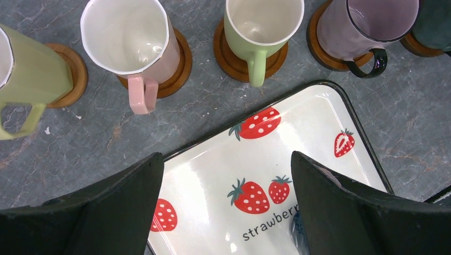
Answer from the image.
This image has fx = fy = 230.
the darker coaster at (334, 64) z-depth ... 34 cm
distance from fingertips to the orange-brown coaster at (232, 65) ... 21 cm
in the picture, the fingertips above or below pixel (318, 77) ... below
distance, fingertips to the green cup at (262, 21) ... 22 cm
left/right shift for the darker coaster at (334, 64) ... right: 16 cm
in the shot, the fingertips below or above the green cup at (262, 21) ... below
